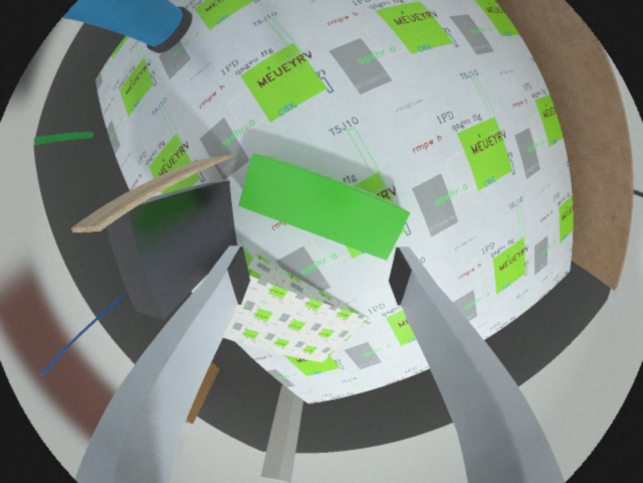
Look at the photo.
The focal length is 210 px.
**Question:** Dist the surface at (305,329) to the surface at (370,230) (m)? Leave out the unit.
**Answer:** 0.18

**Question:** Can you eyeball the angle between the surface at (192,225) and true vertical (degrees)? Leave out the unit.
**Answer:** 0

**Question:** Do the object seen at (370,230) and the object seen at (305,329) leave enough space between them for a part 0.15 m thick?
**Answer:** No

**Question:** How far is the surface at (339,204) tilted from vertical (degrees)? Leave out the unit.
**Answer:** 90

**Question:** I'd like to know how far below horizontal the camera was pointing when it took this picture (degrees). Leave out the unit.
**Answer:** 69

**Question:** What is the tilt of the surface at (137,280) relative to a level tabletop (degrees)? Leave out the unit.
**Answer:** 0

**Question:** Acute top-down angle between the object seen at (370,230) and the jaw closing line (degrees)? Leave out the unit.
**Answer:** 20

